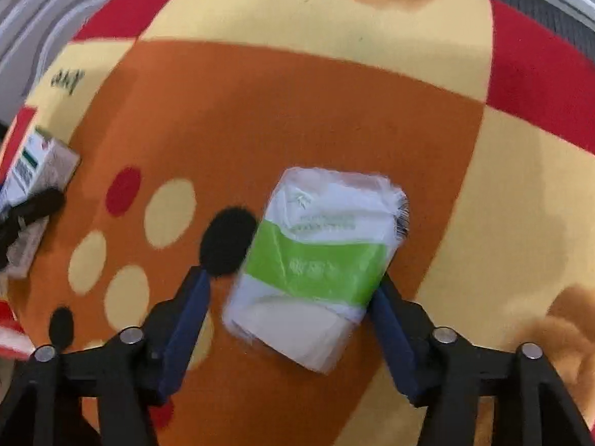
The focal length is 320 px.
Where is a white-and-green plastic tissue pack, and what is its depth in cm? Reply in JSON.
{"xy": [320, 266], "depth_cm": 10.4}
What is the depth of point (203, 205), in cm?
15.0
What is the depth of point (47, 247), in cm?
16.9
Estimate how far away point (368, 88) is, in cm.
15.1
